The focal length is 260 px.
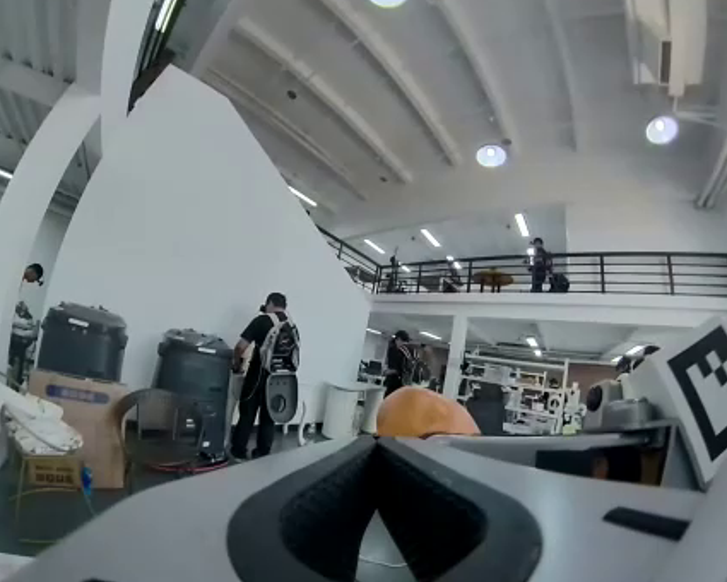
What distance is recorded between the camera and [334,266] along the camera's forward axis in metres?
3.613

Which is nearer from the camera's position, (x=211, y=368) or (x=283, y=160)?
(x=211, y=368)

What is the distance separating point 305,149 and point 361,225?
2.625 meters

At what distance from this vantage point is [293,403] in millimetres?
2125

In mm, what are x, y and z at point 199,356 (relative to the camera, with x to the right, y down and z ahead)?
(-1153, 444, 1600)

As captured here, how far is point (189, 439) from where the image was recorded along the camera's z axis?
1356 mm

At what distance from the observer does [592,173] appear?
4.155m

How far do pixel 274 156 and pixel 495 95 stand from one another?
17.656ft

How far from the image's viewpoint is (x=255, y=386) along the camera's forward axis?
206.2 cm

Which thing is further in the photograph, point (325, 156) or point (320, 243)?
point (325, 156)

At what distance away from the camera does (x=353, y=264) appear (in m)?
6.481

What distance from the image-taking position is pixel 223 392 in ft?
5.688

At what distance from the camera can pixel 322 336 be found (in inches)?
133.98

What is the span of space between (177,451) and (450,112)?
6.486 m

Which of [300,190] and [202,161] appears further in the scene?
[300,190]

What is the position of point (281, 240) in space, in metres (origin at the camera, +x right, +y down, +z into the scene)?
(-0.951, -0.595, 2.932)

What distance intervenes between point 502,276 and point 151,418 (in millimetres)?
5871

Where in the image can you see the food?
(425, 411)
